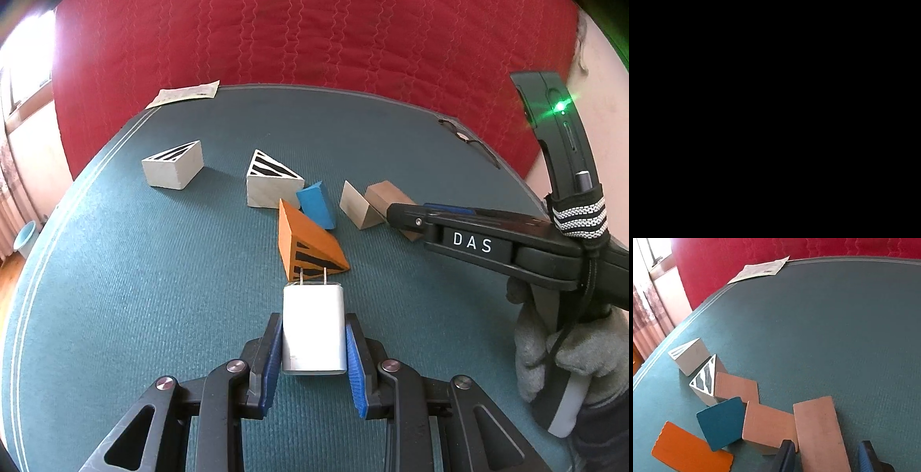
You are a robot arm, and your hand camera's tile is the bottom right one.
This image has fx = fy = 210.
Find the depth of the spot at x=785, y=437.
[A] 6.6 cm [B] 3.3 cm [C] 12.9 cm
C
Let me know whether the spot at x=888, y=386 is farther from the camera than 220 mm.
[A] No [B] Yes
A
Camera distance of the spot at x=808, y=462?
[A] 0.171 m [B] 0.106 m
B
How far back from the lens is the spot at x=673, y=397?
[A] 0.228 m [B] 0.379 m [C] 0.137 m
A
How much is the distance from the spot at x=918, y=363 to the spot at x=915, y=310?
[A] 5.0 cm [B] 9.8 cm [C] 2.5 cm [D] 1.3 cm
B
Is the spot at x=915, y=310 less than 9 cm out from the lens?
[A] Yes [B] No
B
